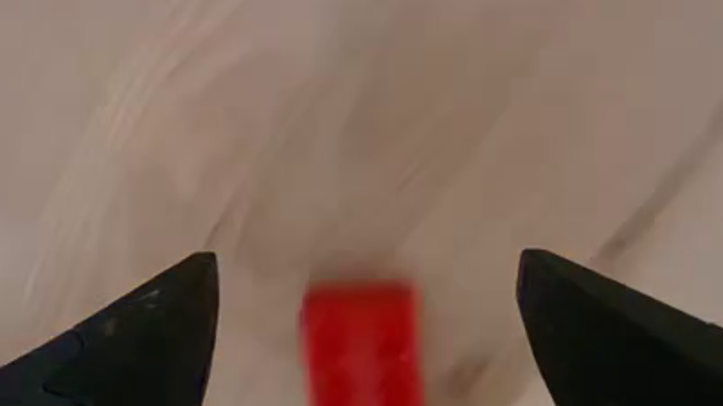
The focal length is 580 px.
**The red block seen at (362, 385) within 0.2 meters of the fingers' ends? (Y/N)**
Y

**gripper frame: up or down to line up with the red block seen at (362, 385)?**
down

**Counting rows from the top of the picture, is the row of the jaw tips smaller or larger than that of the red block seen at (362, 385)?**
smaller

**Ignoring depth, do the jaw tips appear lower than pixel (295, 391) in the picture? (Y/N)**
N

